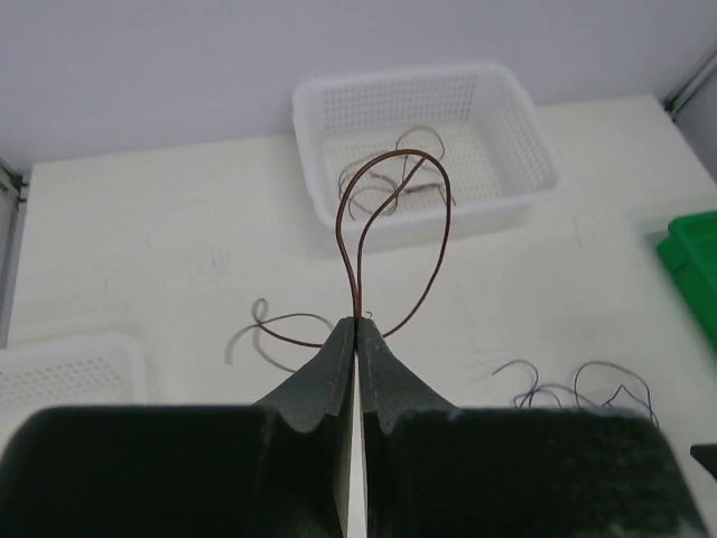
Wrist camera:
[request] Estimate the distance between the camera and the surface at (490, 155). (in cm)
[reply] 72.1 centimetres.
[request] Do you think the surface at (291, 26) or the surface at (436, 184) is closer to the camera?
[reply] The surface at (291, 26).
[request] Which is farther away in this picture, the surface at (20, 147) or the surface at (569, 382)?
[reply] The surface at (20, 147).
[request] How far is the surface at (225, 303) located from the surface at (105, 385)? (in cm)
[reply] 17.1 centimetres.
